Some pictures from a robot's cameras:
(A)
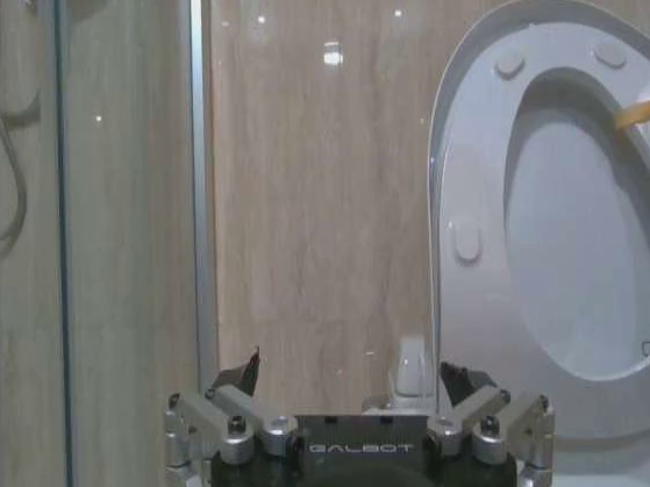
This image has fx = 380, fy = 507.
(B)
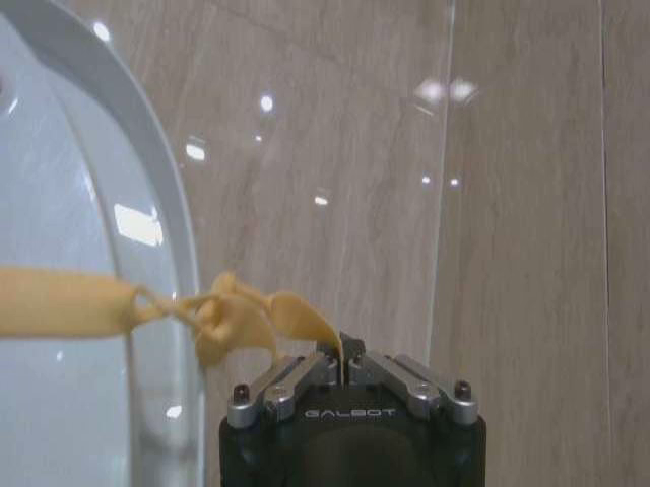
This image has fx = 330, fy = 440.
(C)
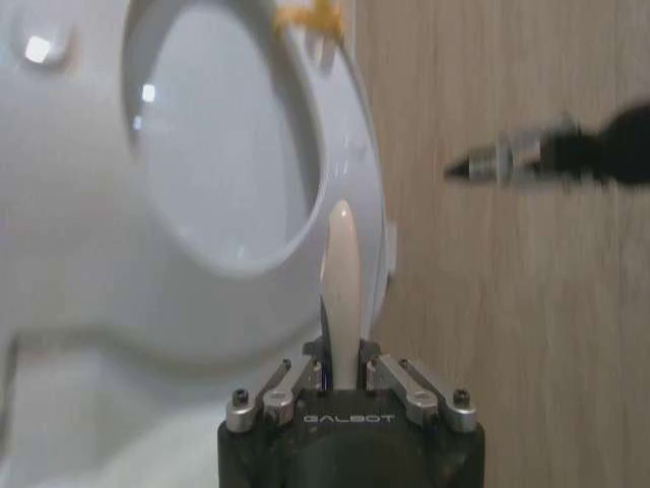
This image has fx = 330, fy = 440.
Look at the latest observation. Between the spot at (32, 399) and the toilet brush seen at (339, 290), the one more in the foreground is the toilet brush seen at (339, 290).
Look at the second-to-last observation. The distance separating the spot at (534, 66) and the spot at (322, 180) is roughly 0.304 m.
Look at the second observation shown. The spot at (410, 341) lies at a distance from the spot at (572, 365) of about 0.214 m.
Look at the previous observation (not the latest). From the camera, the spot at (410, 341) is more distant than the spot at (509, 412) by 0.129 m.
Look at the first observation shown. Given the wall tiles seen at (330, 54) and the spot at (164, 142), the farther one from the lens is the wall tiles seen at (330, 54).
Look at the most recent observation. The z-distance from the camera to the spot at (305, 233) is 0.362 m.
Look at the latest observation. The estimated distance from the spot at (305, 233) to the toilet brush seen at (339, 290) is 0.178 m.
